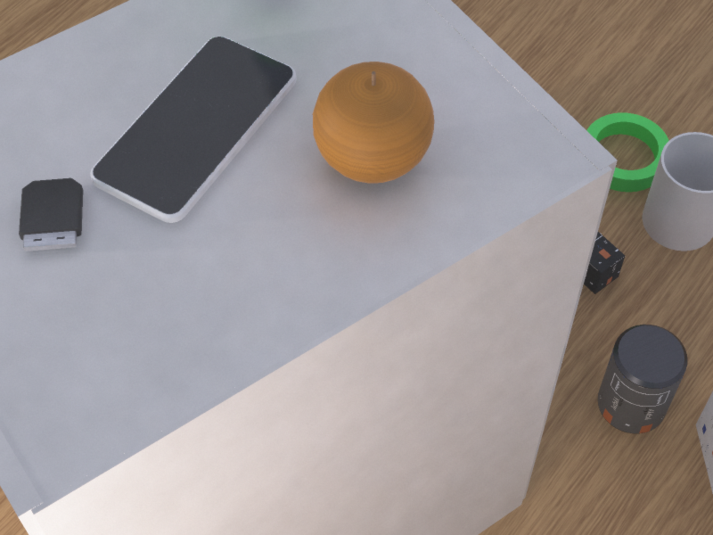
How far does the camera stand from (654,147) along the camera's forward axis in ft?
4.924

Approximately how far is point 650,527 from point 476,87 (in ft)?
1.974

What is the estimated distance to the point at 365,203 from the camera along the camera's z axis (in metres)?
0.779

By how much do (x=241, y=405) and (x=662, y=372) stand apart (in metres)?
0.621

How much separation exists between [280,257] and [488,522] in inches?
22.48

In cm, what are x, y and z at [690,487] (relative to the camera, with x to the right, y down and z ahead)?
(34.6, 22.7, 126.4)

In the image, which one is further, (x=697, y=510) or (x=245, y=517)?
(x=697, y=510)

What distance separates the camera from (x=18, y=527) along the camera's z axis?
1245 millimetres

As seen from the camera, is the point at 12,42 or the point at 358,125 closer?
the point at 358,125

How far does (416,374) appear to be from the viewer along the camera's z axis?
0.844 m

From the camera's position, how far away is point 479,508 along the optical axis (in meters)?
1.172

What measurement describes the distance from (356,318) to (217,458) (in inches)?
4.84

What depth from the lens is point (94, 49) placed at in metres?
0.855

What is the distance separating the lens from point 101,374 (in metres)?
0.711

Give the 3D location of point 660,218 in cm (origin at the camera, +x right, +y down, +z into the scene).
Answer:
(34.9, -5.7, 140.1)

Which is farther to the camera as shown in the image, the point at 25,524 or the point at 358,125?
the point at 358,125

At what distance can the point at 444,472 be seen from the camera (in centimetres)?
103.1
